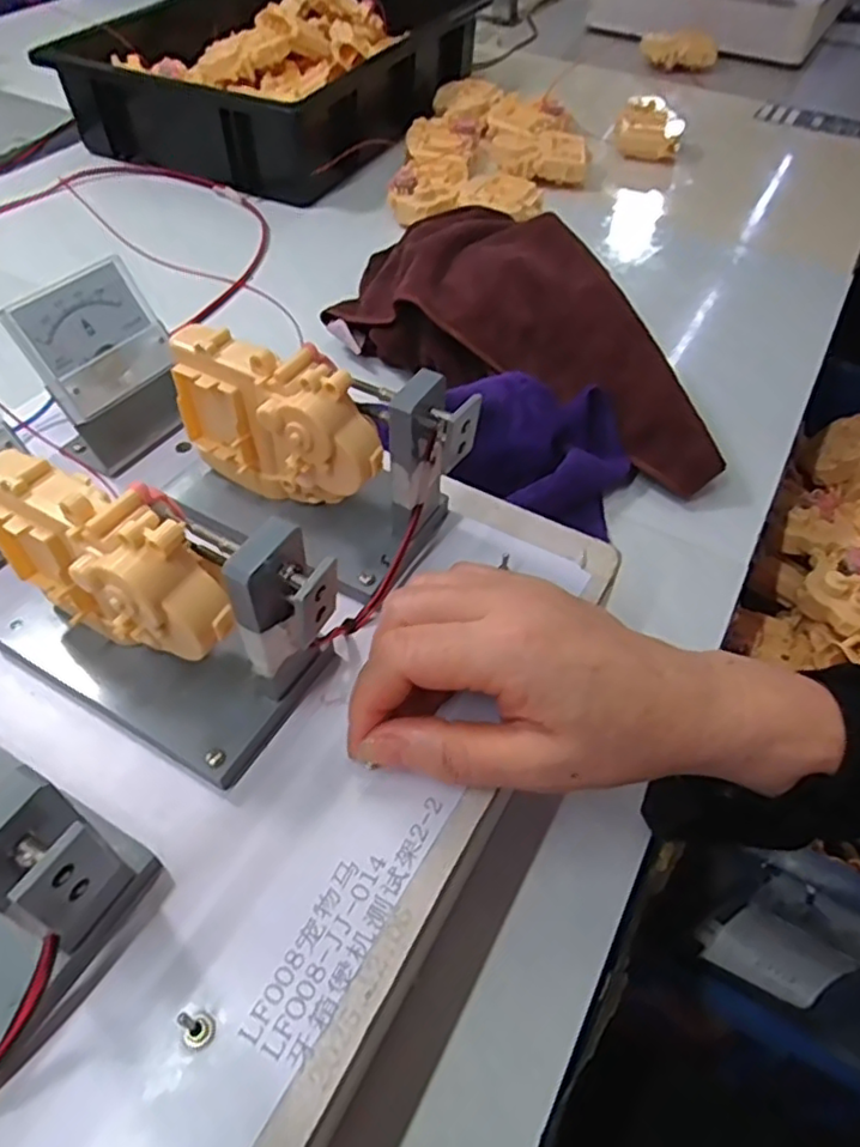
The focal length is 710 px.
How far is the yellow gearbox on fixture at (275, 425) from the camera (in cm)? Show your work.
Endpoints: (177, 403), (383, 450)
True span ≈ 9.1 cm
Apparent span = √((383 - 177)² + (450 - 403)²) = 211 px
Distance from the camera = focal length · true span / apparent span = 710 · 9.1 / 211 = 30.6 cm
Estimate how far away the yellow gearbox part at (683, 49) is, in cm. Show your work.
Endpoints: (640, 51), (717, 51)
True span ≈ 10.7 cm
Apparent span = 717 - 640 = 77 px
Distance from the camera = focal length · true span / apparent span = 710 · 10.7 / 77 = 98.7 cm
